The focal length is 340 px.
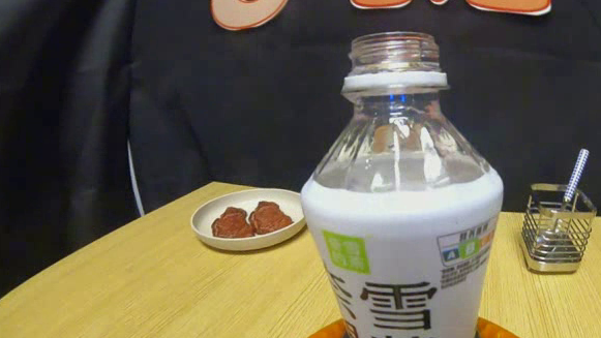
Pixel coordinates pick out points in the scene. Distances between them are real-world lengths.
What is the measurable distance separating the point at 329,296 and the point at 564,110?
49.2 cm

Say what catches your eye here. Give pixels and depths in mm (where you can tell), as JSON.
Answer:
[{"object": "wooden table", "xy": [158, 312], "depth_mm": 362}, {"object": "wire holder", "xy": [558, 227]}, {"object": "white plate", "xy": [248, 218], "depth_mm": 595}, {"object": "uncapped clear bottle", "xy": [404, 250]}]

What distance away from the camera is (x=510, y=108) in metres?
0.48

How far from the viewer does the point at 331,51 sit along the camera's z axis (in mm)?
640

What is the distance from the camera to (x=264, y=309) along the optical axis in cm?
35.2

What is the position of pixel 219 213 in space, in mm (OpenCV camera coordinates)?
(-157, 92, 628)

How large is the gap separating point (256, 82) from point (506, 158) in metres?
0.57

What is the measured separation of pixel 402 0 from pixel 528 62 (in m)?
0.26

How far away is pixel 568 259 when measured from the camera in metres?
0.30

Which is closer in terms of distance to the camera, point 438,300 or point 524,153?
point 438,300

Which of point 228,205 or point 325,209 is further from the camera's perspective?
point 228,205

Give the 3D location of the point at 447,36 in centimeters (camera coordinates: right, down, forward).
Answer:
(23.2, -26.6, 50.1)

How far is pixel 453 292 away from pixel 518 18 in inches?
22.27

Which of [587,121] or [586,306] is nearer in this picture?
[586,306]

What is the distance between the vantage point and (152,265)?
48.7cm

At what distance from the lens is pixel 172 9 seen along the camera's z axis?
91.0 cm

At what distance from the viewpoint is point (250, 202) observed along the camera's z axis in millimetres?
666

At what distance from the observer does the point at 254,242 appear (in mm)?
485
